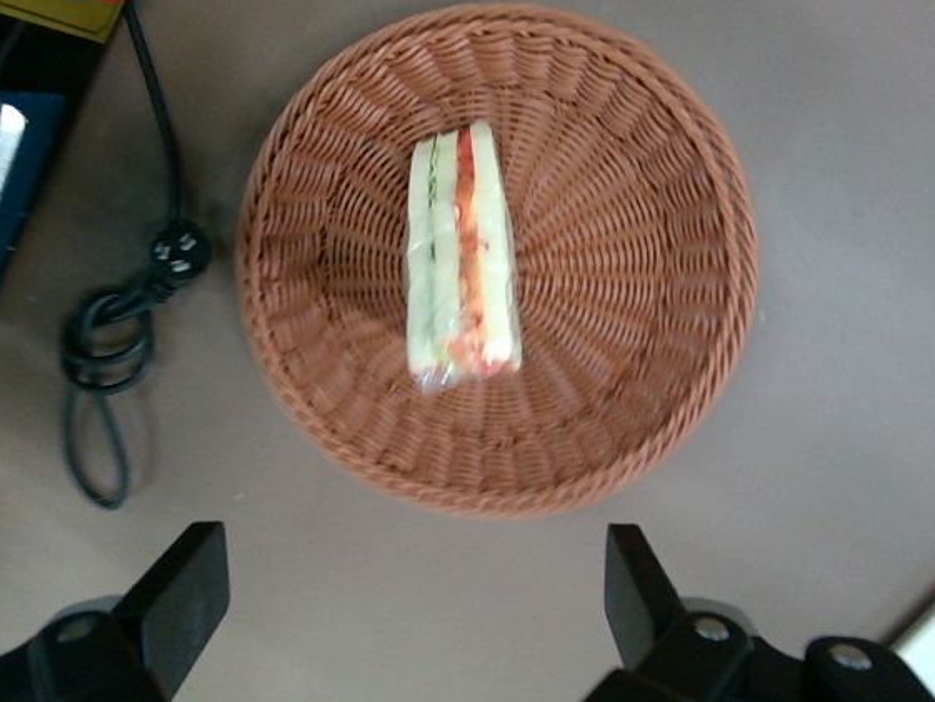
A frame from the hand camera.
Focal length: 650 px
Q: The gripper must shift which way to line up with the basket located at (665, 250), left or right?
A: For the basket located at (665, 250), it's right.
Q: What is the projected distance from the fingertips to the basket located at (665, 250) along the approach direction?
A: About 244 mm.
Q: vertical offset of the basket located at (665, 250) from the tool axis in the gripper frame?
A: Move 58 mm up.
